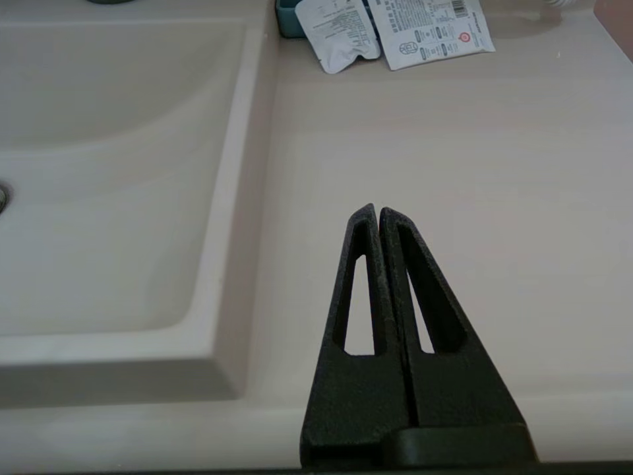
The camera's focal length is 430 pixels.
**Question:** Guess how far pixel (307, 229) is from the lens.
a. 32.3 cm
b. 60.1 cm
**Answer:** a. 32.3 cm

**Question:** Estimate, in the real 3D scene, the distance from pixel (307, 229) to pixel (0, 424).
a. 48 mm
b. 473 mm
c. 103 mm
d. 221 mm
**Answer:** d. 221 mm

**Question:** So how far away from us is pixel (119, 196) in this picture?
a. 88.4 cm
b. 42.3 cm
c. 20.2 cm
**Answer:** b. 42.3 cm

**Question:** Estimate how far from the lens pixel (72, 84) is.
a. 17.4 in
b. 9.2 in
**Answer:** a. 17.4 in

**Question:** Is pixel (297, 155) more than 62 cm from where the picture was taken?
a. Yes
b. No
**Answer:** b. No

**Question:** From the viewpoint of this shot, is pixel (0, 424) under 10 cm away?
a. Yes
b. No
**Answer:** b. No

